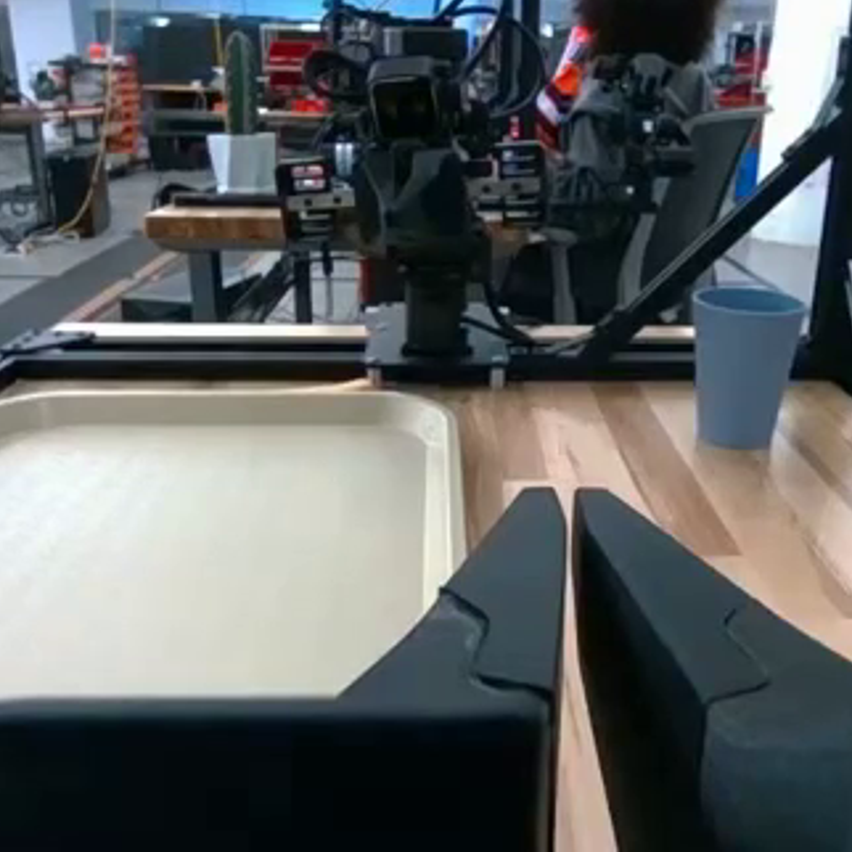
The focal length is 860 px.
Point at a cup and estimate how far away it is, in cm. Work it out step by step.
Position in the image: (747, 318)
Edge pixels: (750, 289), (750, 448)
Size in pixels = 448 - 289 = 159 px
Actual size: about 12.0 cm
Distance = focal length * actual size / size in pixels = 860 * 12.0 / 159 = 64.9 cm
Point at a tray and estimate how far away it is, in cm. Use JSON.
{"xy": [117, 543], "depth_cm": 48.3}
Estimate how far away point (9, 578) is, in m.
0.442
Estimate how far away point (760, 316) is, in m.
0.602
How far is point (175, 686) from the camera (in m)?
0.370
